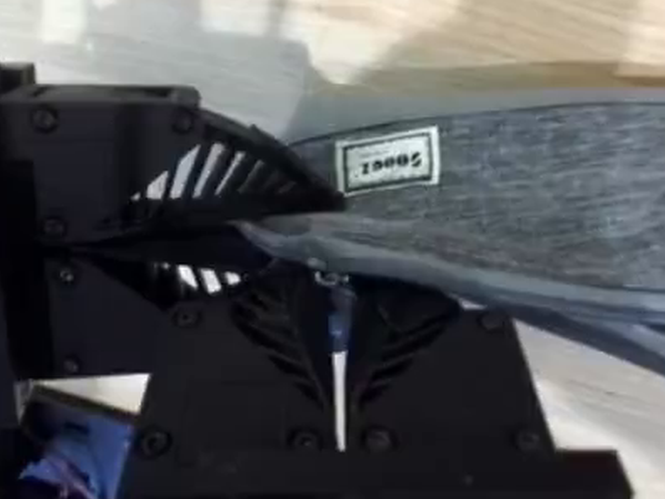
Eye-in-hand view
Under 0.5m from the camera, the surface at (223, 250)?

yes

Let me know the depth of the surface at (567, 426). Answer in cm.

around 29.8cm

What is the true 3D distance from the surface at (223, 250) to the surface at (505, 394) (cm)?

around 10.1cm

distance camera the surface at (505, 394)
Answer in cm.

around 12.5cm

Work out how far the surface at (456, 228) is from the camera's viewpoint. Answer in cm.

around 18.9cm

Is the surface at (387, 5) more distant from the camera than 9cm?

yes

